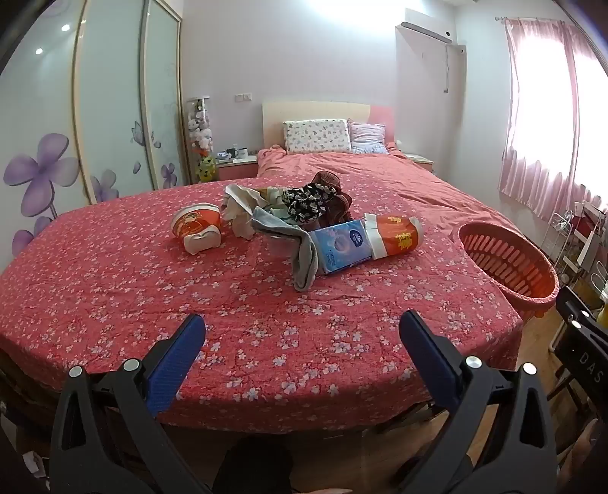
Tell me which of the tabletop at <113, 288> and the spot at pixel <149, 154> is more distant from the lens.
The spot at pixel <149, 154>.

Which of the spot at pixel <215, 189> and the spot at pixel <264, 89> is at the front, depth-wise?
The spot at pixel <215, 189> is the nearer one.

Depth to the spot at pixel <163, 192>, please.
Maybe 56 cm.

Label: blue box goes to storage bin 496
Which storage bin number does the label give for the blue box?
The label says the blue box goes to storage bin 496.

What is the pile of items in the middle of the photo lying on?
It is lying on a red cloth with small white flowers.

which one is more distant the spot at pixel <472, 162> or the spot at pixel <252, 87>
I'd go with the spot at pixel <472, 162>.

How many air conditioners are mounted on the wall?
One

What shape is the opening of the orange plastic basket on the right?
Round

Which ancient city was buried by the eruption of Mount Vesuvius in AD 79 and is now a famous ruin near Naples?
The city was Pompeii.

